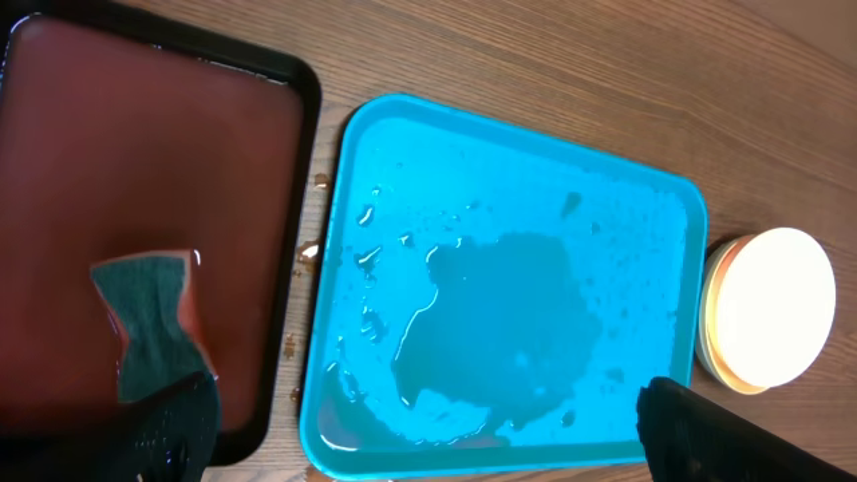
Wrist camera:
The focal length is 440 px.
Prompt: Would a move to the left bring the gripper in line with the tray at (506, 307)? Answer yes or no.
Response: No.

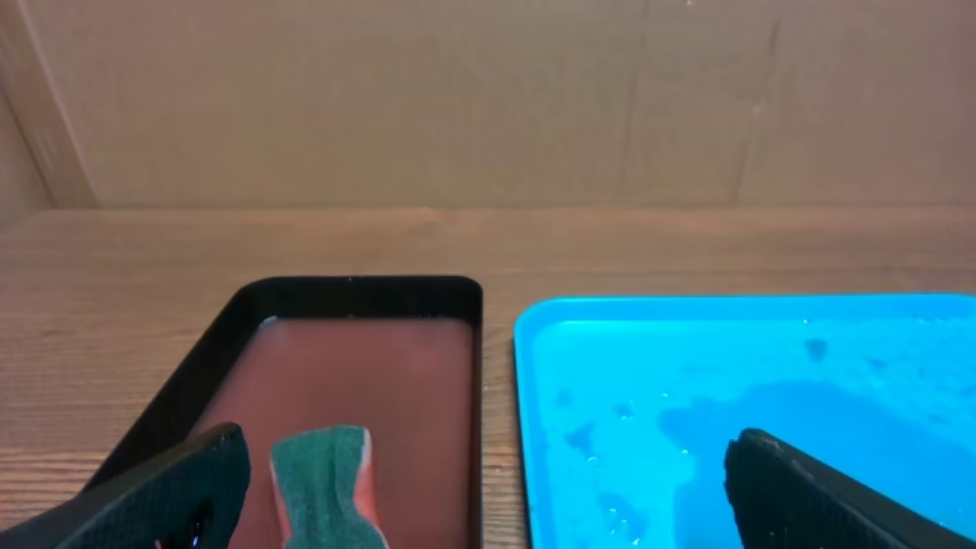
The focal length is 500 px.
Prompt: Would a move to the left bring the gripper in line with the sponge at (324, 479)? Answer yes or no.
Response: Yes.

